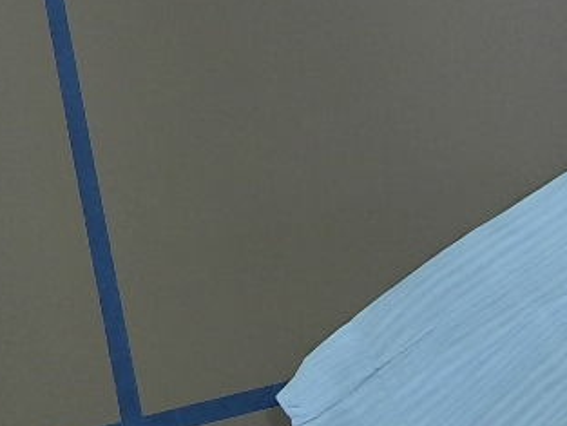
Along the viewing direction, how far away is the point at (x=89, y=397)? 39.9 centimeters
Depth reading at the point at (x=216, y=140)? 42.7 centimeters
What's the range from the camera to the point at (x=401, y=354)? 40.7 centimeters
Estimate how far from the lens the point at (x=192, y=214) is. 41.9 centimeters
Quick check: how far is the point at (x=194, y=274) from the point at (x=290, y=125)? 9.0 centimeters
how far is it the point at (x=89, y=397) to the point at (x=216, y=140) 13.8 centimeters
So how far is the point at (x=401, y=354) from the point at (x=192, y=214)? 12.1 centimeters
